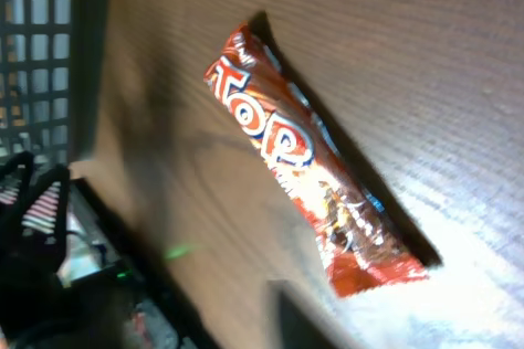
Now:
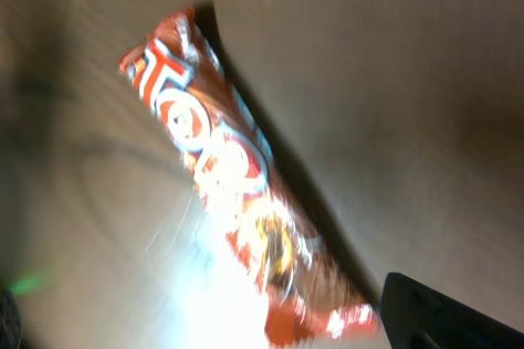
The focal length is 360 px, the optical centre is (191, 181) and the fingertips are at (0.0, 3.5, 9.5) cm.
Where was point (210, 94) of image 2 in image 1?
[262, 92]
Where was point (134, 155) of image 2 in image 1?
[227, 143]
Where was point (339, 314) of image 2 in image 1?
[390, 267]
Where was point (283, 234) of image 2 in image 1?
[336, 199]
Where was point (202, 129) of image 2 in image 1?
[260, 121]
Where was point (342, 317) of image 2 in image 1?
[392, 269]
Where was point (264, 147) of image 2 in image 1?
[317, 125]
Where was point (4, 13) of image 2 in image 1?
[134, 51]
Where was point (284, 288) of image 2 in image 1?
[345, 247]
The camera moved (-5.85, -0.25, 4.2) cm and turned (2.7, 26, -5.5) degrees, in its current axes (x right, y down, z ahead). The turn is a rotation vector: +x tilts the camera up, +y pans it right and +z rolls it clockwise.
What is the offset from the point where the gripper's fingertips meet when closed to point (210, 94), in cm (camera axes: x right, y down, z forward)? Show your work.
Match in image 1: (262, 92)
Lens distortion: small
Corrected for the turn = (262, 92) rotated by (-2.7, -26, 5.5) degrees = (104, 108)
Parallax in x = 104 − 210 = -106 px
Pixels from centre = 104 − 191 = -87 px
Depth = (focal length × move right − pixels from centre × move ahead) ÷ parallax = (360 × (-5.85) − (-87) × 4.2) ÷ (-106) = (-2106 − (-365.4)) ÷ (-106) = -1740.6 ÷ (-106) = 16.4 cm
Right of the camera = (x − centre x) × depth ÷ focal length = (210 − 191) × 16.4 ÷ 360 = 0.9 cm
Down from the camera = (y − centre y) × depth ÷ focal length = (94 − 181) × 16.4 ÷ 360 = -4.0 cm
From the fingertips = (right, down, depth) − fingertips = (0.9, -4.0, 16.4) − (0.0, 3.5, 9.5) = (0.9, -7.5, 6.9) cm
If I closed now, would that point be between the fingertips? no
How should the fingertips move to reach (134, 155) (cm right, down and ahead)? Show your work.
Match in image 1: (227, 143)
Lens distortion: small
Corrected for the turn = (227, 143) rotated by (-2.7, -26, 5.5) degrees = (61, 154)
Parallax in x = 61 − 134 = -73 px
Pixels from centre = 61 − 191 = -130 px
Depth = (focal length × move right − pixels from centre × move ahead) ÷ parallax = (360 × (-5.85) − (-130) × 4.2) ÷ (-73) = (-2106 − (-546)) ÷ (-73) = -1560 ÷ (-73) = 21.4 cm
Right of the camera = (x − centre x) × depth ÷ focal length = (134 − 191) × 21.4 ÷ 360 = -3.4 cm
Down from the camera = (y − centre y) × depth ÷ focal length = (155 − 181) × 21.4 ÷ 360 = -1.5 cm
From the fingertips = (right, down, depth) − fingertips = (-3.4, -1.5, 21.4) − (0.0, 3.5, 9.5) = (-3.4, -5.0, 11.9) cm
If I closed now, would that point be between the fingertips? no
